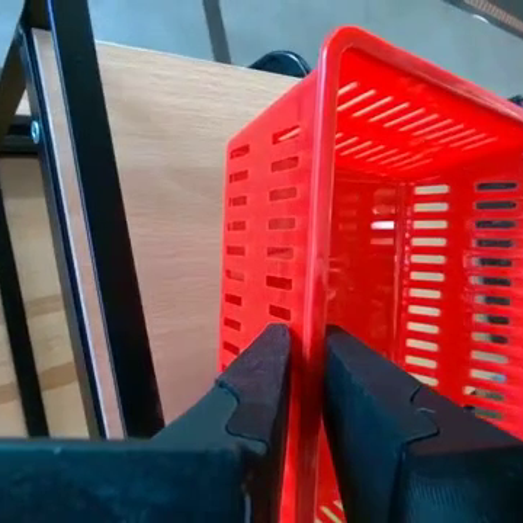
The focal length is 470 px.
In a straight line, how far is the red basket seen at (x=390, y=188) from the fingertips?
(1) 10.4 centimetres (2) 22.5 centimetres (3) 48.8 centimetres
(1)
